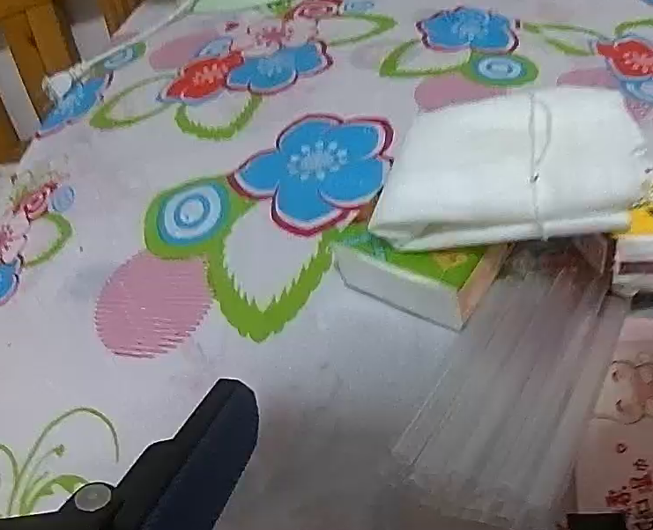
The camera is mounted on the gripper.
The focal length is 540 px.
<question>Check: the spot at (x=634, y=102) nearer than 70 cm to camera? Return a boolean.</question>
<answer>true</answer>
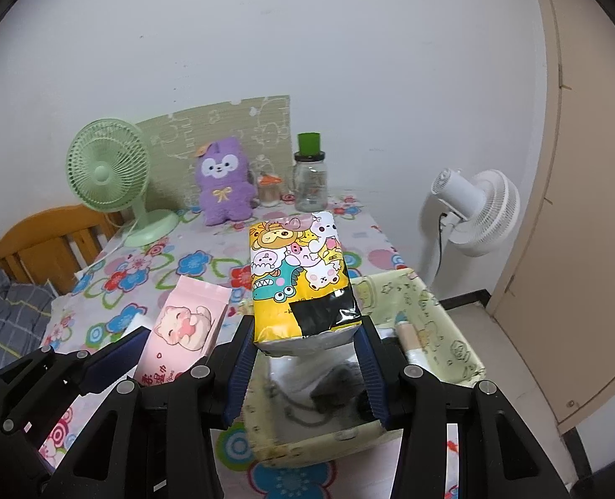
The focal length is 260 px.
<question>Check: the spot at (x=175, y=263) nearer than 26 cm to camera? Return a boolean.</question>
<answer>false</answer>
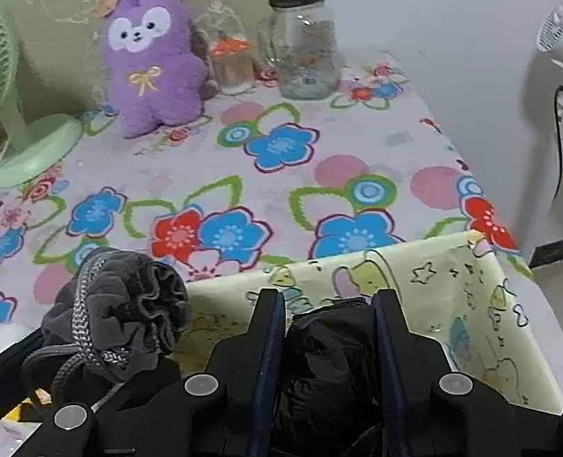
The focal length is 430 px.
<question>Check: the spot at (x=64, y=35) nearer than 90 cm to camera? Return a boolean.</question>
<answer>true</answer>
